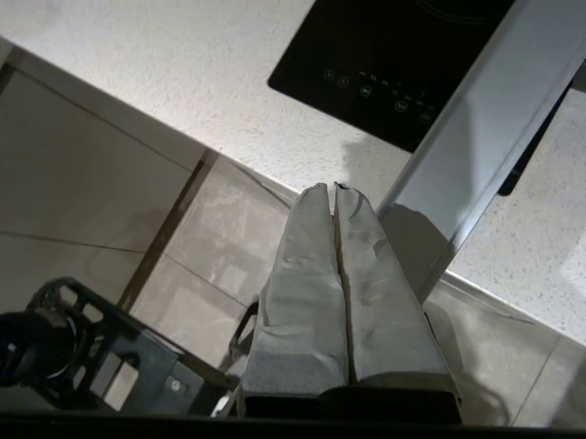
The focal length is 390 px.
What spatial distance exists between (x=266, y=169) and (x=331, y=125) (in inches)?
3.71

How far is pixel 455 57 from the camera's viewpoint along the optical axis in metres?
0.433

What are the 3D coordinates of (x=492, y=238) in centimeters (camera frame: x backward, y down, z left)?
(-40.0, 1.9, -20.5)

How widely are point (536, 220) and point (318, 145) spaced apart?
0.244 m

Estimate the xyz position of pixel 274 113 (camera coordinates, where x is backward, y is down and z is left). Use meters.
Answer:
(-0.489, -0.132, 0.022)

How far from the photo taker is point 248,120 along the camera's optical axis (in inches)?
19.57

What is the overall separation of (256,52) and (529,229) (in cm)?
38.3

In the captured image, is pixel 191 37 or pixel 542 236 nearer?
pixel 542 236

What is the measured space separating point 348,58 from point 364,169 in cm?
13.9

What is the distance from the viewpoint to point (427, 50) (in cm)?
44.3

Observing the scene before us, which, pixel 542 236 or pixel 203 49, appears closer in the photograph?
pixel 542 236

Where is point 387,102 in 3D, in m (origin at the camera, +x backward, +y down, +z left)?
(-0.448, -0.134, -0.108)

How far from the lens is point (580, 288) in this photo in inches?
14.70

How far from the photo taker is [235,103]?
1.657ft

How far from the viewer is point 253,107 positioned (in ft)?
1.633

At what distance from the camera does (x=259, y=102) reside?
49.6 centimetres

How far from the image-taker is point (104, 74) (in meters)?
0.569

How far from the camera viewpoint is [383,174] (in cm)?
44.1

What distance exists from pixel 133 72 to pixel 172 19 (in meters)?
0.093

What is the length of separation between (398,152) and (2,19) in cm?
68.6

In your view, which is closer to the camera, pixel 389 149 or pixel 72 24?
pixel 389 149
